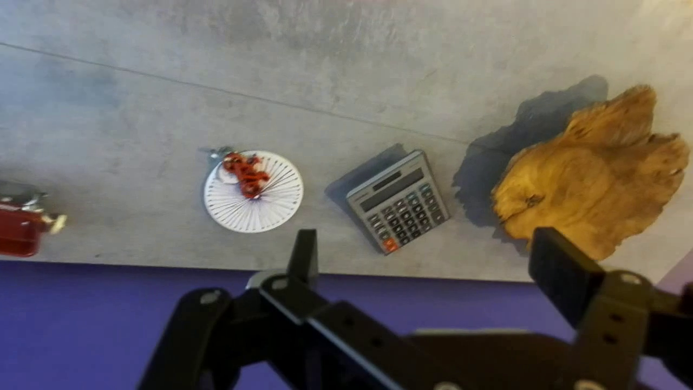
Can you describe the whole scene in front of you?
I'm looking at a mottled grey surface with a white round item holding something red, a grey calculator and a rough-edged piece of brown wood, plus a partly visible red object at the left edge. Below the surface is a purple area, and my black gripper shows along the bottom of the view.
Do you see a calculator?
Yes, there is a grey calculator on the grey surface.
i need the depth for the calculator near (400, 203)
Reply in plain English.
In this image, the depth of the calculator near (400, 203) is roughly 19.1 inches.
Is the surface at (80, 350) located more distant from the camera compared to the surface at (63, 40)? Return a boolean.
true
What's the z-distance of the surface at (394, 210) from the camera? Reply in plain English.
The camera sees the surface at (394, 210) at a depth of 19.2 inches.
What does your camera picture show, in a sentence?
It shows a few separate items spread out on a grey surface beside a purple area, with parts of my dark gripper in the foreground.
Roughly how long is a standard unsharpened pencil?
A standard unsharpened pencil is about 19 centimetres long.
